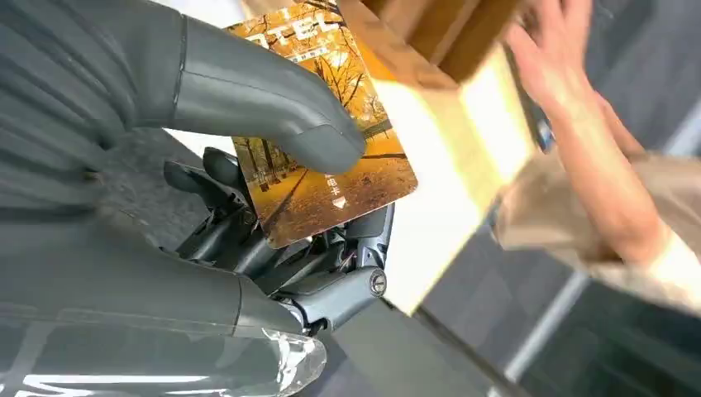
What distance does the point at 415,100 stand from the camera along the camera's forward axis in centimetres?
47.0
